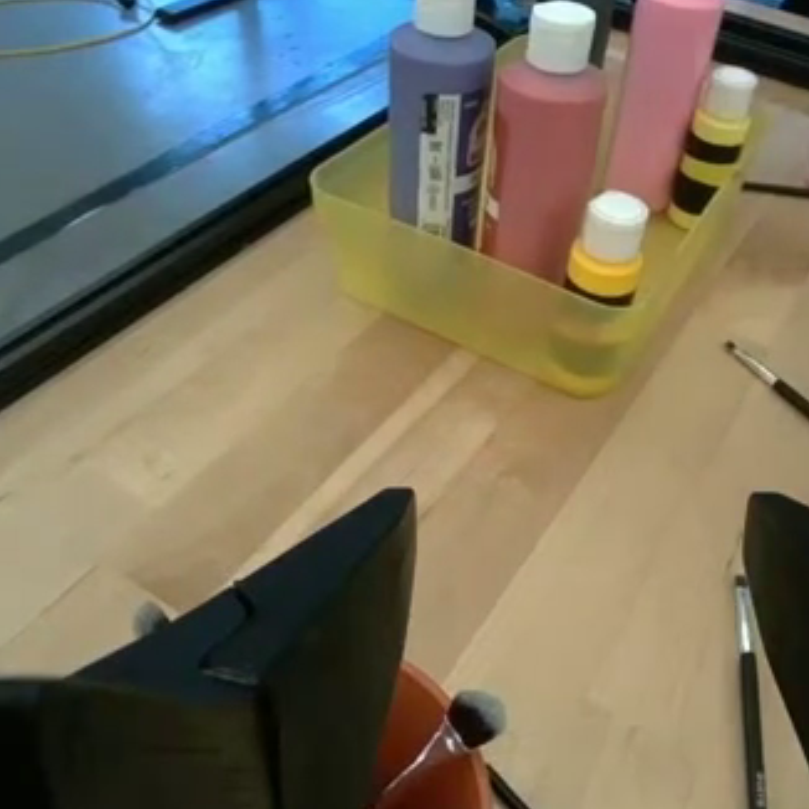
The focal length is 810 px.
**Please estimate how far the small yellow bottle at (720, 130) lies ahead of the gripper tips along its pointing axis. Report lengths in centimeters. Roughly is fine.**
about 40 cm

